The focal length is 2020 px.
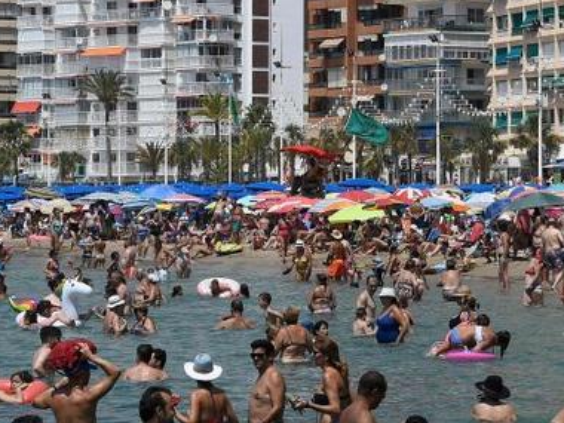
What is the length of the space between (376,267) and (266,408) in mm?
25310

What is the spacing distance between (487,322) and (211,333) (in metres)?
8.36

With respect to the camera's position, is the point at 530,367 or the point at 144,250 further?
the point at 144,250

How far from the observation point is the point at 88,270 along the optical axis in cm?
6854

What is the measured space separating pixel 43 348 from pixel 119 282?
14.3 meters

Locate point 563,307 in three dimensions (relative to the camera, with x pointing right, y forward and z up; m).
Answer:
(6.28, 45.61, -2.16)

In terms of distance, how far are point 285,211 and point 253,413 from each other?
42.2 metres

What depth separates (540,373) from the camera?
3276cm

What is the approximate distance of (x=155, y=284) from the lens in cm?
4742

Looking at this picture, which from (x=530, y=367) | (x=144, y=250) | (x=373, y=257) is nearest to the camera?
(x=530, y=367)

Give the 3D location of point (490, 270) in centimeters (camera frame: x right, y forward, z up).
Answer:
(588, 5741, -167)

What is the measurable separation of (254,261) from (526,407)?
40622mm

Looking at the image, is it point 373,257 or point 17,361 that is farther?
point 373,257

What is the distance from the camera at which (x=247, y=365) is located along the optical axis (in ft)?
114

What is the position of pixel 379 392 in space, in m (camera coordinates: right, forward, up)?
(0.99, 20.71, -1.85)

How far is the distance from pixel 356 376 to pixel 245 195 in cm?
4747

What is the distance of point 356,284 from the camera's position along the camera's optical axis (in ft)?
176

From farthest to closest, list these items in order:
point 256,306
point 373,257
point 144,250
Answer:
point 144,250, point 373,257, point 256,306

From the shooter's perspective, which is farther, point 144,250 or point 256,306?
point 144,250

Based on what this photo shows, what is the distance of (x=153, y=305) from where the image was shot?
157 feet

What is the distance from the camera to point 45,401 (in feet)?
87.6

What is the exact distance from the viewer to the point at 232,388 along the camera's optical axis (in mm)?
31575

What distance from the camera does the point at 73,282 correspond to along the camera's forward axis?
40460 mm
